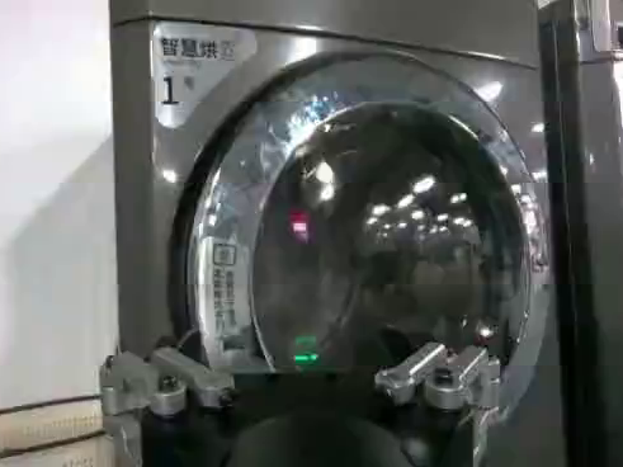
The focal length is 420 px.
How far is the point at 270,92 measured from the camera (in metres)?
0.52

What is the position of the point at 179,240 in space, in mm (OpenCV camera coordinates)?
(-152, 8, 470)

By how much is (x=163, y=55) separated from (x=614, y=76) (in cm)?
74.4

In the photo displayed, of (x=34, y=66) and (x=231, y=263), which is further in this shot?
(x=34, y=66)

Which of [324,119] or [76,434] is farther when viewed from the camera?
[76,434]

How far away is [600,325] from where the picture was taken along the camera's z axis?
752mm

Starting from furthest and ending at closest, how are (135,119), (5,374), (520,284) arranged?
(5,374) → (520,284) → (135,119)

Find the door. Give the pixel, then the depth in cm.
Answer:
[378, 227], 61.1 cm

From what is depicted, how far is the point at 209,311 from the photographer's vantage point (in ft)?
1.49

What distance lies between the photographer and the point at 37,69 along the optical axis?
1.08 meters

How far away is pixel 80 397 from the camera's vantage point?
40.93 inches

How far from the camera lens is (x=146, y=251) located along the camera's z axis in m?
0.46

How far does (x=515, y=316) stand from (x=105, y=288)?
98.4cm

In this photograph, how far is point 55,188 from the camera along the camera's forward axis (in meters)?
1.09

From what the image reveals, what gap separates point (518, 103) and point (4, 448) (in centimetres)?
127.2

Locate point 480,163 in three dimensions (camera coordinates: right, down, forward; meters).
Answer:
(0.245, -0.103, 0.636)

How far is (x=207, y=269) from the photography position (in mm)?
459

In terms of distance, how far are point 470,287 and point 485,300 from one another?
0.098 ft
